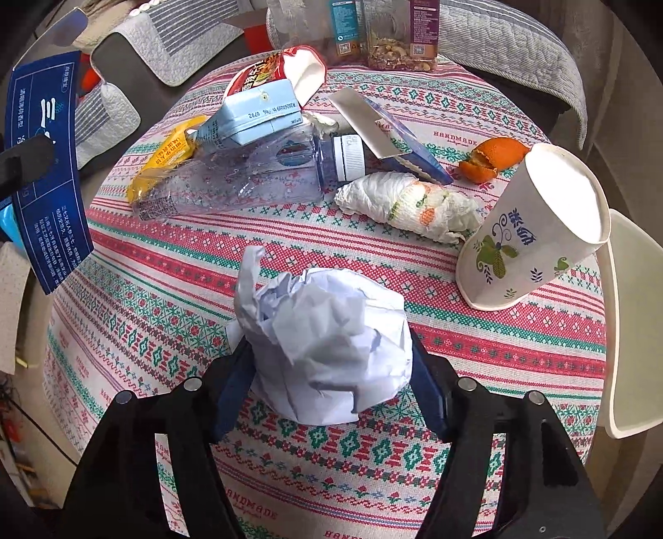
Compute the norm of the vector from the light blue carton located at (249,116) to the orange peel located at (493,158). [centimeters] 17.5 centimeters
In this picture, how far from the camera is the orange peel located at (493,158) in centimeters? 15.4 centimeters
what is distance between the tipped paper cup located at (535,232) and the tablecloth located at (497,353)
[centimeters] 7.9 centimeters
For this image, determine the depth of the red noodle cup located at (274,75). [centimeters] 18.4 centimeters
